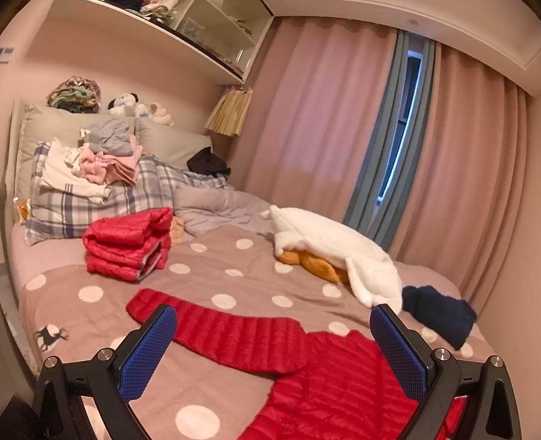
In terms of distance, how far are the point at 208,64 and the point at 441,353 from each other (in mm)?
1750

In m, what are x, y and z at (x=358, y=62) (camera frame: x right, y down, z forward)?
(0.633, -1.183, 1.309)

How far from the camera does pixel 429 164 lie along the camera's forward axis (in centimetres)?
118.1

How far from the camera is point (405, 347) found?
0.223ft

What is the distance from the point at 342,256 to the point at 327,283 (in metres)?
0.108

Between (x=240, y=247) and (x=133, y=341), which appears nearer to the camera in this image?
(x=133, y=341)

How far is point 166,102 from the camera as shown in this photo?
4.370 ft

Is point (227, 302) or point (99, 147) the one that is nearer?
point (227, 302)

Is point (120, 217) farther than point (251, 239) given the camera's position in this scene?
No

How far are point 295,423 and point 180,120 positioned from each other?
1772 millimetres

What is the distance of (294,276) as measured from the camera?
77.1cm

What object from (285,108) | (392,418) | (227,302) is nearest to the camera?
(392,418)

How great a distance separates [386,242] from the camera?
4.390ft

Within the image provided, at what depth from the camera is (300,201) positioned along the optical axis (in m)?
1.592

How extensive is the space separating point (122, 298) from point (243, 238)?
0.556 meters

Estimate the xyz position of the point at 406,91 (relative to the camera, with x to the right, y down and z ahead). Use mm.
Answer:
(935, -926, 1208)

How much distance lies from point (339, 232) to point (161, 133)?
1141 mm

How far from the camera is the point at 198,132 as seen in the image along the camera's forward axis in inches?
66.23

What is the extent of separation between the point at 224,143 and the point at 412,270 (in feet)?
5.500

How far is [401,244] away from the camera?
1.272 m

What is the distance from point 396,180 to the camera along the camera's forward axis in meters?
1.271

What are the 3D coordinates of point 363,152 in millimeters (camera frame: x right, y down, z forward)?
(601, -452, 1366)

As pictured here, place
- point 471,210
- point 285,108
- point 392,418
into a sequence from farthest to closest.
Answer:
point 285,108 > point 471,210 > point 392,418
